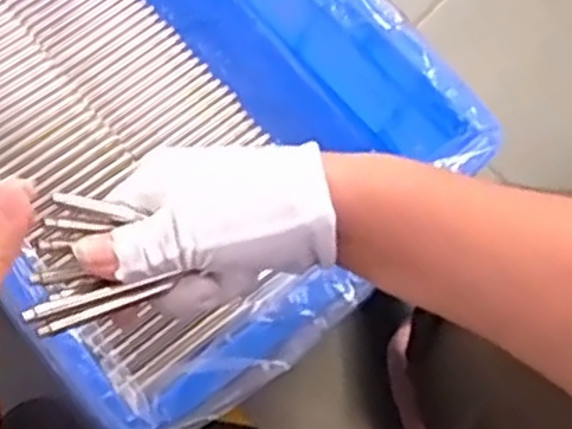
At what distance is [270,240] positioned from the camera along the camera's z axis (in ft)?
1.146

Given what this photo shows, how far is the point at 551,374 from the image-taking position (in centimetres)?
40.6

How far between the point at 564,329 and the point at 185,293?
168 mm

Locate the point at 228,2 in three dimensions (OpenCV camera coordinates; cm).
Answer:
(-4.6, -17.2, 63.2)

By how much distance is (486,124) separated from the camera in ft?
1.712

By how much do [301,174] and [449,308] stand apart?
97mm

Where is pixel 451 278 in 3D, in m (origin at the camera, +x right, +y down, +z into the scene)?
(0.069, 0.026, 0.368)

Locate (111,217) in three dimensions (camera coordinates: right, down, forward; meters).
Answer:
(-0.079, 0.001, 0.355)

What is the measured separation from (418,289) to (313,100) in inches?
10.94

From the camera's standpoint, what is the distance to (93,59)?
57.6 centimetres

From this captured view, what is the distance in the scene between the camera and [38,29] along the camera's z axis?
1.850 feet

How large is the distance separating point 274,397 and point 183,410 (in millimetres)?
422

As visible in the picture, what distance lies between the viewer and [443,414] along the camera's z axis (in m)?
0.522

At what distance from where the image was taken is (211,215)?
34.4 centimetres

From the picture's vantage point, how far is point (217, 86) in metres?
0.578

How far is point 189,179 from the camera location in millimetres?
357

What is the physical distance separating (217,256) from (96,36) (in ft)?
0.976
